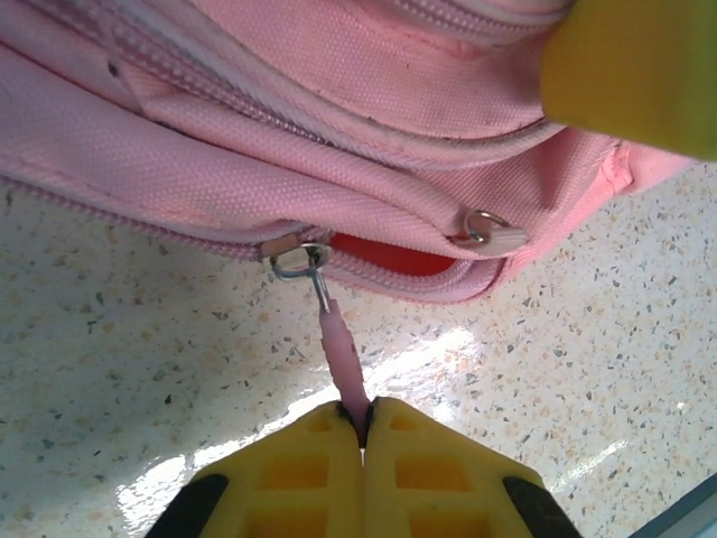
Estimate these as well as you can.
How do the surface at (420, 372) and the slider at pixel (300, 260) compare, which is closer to the camera?
=> the slider at pixel (300, 260)
Find out if the surface at (421, 86) is farther than 20 centimetres from the camera
Write 1 for yes and 0 for no.
=> 0
Distance, the slider at pixel (300, 260) to the surface at (421, 86)?
=> 4.1 centimetres
Estimate the camera's range to the surface at (281, 333).
=> 12.6 centimetres
